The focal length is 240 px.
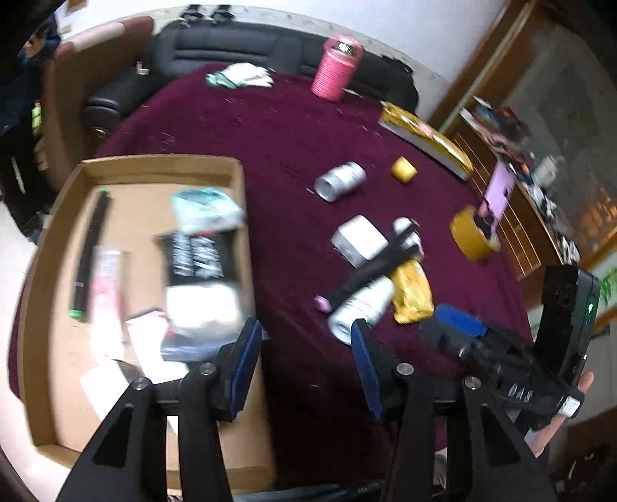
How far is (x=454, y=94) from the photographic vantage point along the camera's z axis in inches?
45.17

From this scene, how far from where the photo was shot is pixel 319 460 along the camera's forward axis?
0.497 feet

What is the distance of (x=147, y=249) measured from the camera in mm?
191

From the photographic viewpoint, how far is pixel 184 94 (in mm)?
360

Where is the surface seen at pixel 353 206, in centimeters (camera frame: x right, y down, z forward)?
(6.6, -7.6, 32.5)

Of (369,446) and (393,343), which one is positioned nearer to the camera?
(369,446)

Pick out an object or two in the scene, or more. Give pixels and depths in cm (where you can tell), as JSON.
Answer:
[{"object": "black pen", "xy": [90, 251]}, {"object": "teal snack pack", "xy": [206, 211], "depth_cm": 18.7}, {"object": "white bottle", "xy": [360, 309], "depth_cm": 20.7}, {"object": "black pouch", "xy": [198, 257], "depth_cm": 15.5}, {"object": "maroon worktop", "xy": [277, 147], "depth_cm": 34.6}]

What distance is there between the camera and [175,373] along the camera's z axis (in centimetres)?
12.6

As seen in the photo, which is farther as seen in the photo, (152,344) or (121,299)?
(121,299)

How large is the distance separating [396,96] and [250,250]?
166.3 centimetres

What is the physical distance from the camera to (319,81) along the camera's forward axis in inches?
19.44

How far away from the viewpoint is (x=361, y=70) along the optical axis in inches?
45.42

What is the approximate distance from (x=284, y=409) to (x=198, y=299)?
0.115 metres

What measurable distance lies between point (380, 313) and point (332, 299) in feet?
0.167

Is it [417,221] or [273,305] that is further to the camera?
[417,221]

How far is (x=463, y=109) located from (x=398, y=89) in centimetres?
47.0

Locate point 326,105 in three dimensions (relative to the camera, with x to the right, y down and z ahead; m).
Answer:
(0.052, -0.386, 0.500)

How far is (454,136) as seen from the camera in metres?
1.180
